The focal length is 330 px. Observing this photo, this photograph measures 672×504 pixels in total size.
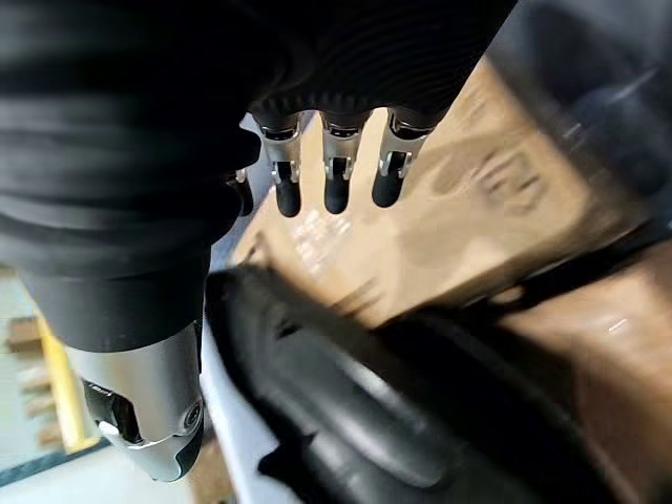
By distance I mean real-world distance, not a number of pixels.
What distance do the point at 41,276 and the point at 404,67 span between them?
0.261ft

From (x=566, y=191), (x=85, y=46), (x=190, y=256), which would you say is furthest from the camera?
(x=566, y=191)

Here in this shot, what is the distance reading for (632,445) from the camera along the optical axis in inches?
5.98

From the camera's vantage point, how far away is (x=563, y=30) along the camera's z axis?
0.184m

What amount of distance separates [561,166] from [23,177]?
7.13 inches

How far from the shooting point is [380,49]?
64 millimetres

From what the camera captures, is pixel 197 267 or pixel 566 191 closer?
pixel 197 267

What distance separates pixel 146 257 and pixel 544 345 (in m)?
0.198

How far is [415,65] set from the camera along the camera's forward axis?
70 millimetres

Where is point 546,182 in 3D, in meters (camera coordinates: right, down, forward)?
(0.102, -0.039, 0.149)

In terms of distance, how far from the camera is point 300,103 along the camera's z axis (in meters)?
0.073

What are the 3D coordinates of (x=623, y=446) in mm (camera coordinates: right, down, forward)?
(143, 84, 154)

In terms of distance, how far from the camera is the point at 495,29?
66 millimetres

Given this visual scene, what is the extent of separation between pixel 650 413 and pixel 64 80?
0.759 ft

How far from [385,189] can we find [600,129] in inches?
5.22

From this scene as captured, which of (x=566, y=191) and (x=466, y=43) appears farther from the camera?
(x=566, y=191)

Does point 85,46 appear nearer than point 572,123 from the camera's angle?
Yes

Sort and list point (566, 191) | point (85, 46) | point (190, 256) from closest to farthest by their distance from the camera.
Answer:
point (85, 46), point (190, 256), point (566, 191)

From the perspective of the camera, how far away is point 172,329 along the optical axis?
6.5 centimetres

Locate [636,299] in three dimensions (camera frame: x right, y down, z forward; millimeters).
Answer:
(150, 15, 156)

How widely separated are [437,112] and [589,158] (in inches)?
4.30

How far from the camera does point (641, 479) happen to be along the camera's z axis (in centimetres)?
14.7

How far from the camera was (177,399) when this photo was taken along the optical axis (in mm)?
77
